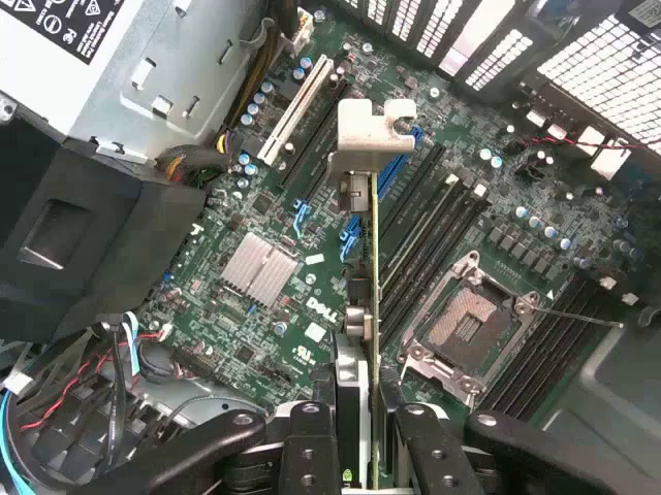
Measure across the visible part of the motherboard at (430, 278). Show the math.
Physical span ≈ 30.6 cm
Edges: (230, 173), (580, 357)
Apparent span = √((580 − 230)² + (357 − 173)²) = 395 px
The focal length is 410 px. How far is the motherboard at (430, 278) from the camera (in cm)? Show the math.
Distance from the camera = focal length × physical span ÷ apparent span = 410 × 30.6 ÷ 395 = 31.8 cm
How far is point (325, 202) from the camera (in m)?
0.306
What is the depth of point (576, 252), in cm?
30.4
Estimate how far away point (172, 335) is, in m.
0.316
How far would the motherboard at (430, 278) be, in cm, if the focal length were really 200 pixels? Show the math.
Distance from the camera = focal length × physical span ÷ apparent span = 200 × 30.6 ÷ 395 = 15.5 cm
